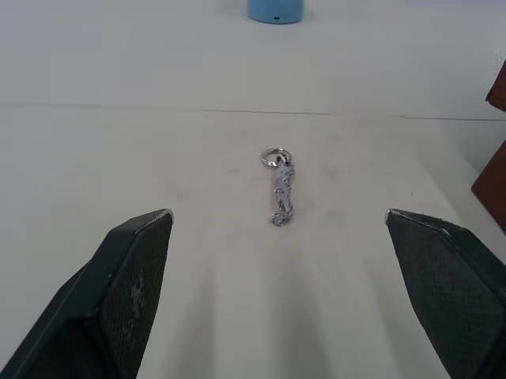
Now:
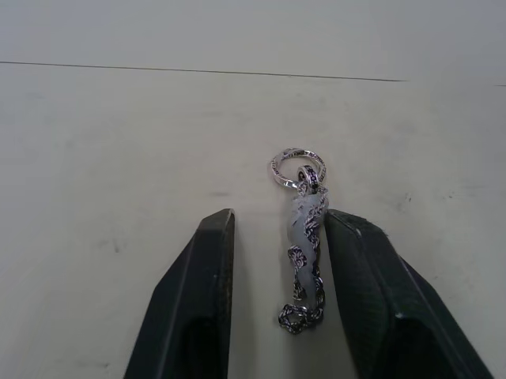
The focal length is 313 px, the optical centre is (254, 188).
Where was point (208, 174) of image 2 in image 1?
[225, 163]
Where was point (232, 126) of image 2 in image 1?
[235, 139]
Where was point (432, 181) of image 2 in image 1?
[352, 162]
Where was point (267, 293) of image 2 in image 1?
[265, 212]
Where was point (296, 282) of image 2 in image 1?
[280, 201]
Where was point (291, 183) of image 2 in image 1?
[273, 164]
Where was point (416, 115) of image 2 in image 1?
[343, 131]
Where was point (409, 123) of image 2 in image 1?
[339, 135]
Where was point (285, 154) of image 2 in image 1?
[268, 151]
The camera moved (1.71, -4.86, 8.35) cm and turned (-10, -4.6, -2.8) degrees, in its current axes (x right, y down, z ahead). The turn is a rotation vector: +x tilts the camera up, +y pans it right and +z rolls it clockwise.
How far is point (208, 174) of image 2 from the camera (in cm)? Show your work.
In image 1: (225, 163)
Lens distortion: small
With the camera's turn undone = (225, 163) rotated by (10, 4.6, 2.8) degrees = (252, 106)
Disparity in y = 106 - 174 = -68 px
Pixels from centre = 106 - 188 = -82 px
Depth = (focal length * move down - pixels from centre * move ahead) / disparity = (313 * (-4.86) - (-82) * 8.35) / (-68) = (-1521.18 - (-684.7)) / (-68) = -836.48 / (-68) = 12.3 cm
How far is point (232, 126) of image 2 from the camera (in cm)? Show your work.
In image 1: (235, 139)
Lens distortion: small
With the camera's turn undone = (235, 139) rotated by (10, 4.6, 2.8) degrees = (264, 81)
Disparity in y = 81 - 126 = -45 px
Pixels from centre = 81 - 188 = -107 px
Depth = (focal length * move down - pixels from centre * move ahead) / disparity = (313 * (-4.86) - (-107) * 8.35) / (-45) = (-1521.18 - (-893.45)) / (-45) = -627.73 / (-45) = 13.9 cm
